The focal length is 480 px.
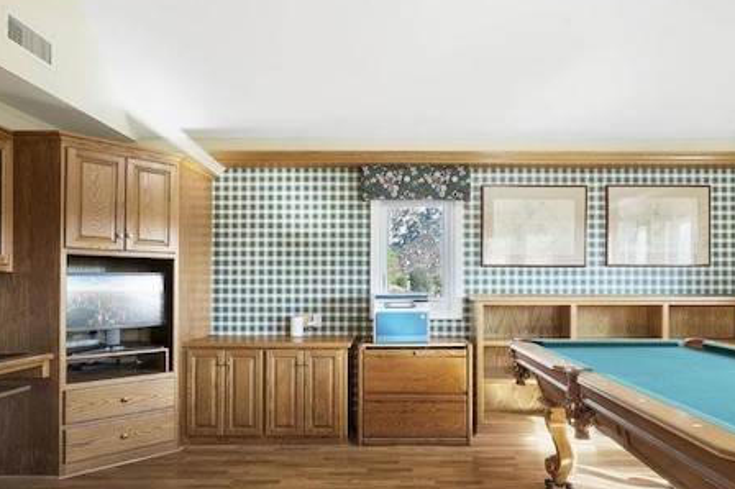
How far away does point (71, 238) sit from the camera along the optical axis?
11.2ft

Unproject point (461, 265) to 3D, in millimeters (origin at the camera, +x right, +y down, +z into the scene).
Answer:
(895, 201, 4470)

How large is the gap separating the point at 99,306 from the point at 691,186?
5212mm

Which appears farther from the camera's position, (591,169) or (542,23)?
(591,169)

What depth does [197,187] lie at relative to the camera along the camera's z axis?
430 centimetres

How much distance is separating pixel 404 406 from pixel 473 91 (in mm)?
2673

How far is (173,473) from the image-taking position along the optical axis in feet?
10.9

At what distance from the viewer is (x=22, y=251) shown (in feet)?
11.2

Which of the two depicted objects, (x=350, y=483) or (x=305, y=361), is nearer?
(x=350, y=483)

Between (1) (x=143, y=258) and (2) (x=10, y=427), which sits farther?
(1) (x=143, y=258)

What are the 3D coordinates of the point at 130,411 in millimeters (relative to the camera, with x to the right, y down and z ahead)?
(-1754, 1245, 3562)

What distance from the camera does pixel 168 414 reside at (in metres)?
3.74

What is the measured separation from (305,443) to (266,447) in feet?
1.04

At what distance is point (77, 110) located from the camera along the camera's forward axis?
3.54 metres

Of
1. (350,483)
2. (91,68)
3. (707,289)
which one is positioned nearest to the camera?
(350,483)

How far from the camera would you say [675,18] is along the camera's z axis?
11.3 feet

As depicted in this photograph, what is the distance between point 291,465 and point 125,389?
134 cm

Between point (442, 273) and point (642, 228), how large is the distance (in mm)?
1929

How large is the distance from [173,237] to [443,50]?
8.41ft

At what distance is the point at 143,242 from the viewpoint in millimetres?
3718

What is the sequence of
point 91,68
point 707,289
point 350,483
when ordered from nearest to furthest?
1. point 350,483
2. point 91,68
3. point 707,289

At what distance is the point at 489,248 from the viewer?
4477 mm

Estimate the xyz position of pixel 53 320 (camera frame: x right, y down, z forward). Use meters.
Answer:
(-2.15, 0.53, 3.36)
